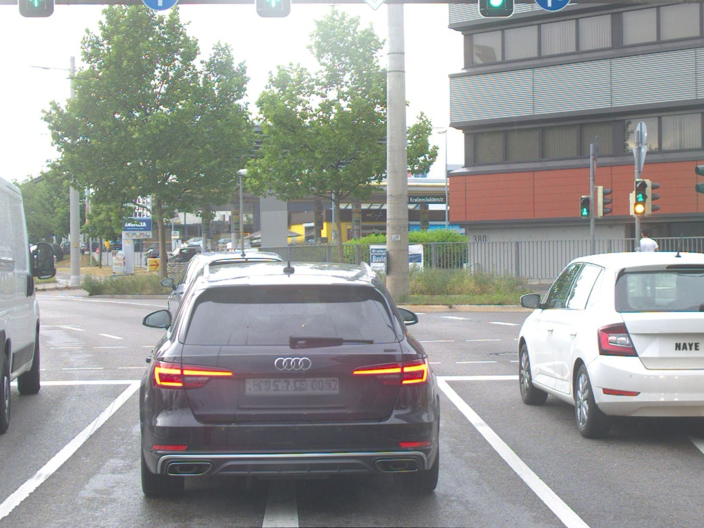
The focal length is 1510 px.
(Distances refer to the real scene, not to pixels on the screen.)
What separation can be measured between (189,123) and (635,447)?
41.3 metres

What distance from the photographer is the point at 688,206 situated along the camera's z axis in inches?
2118

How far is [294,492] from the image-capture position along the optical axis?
26.5 ft

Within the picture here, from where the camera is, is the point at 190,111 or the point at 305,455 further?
the point at 190,111

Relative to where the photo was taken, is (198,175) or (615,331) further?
(198,175)

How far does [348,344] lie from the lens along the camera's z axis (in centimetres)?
808

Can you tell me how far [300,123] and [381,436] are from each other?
3728cm

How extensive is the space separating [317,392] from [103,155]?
47.0m

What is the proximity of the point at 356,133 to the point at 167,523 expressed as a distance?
36.9 m

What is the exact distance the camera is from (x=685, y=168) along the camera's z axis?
5379 cm

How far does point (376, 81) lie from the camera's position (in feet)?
149

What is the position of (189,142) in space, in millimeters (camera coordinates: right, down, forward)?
(-5813, -4320, 54007)

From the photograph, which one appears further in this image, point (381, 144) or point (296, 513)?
point (381, 144)

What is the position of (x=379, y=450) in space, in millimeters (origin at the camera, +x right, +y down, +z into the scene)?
(149, 997, 8101)

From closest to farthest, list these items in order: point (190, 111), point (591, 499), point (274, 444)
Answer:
point (274, 444), point (591, 499), point (190, 111)

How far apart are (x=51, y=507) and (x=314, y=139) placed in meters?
36.7

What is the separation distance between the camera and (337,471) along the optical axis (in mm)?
8084

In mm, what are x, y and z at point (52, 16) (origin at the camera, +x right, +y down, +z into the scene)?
(-4314, -3533, 21657)

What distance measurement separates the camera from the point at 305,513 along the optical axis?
26.7ft

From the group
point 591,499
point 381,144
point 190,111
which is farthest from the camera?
point 190,111

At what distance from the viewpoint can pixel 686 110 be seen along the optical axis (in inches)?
2124

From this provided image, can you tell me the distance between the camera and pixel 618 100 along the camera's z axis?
5606cm

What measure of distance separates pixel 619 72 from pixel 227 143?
15.0m
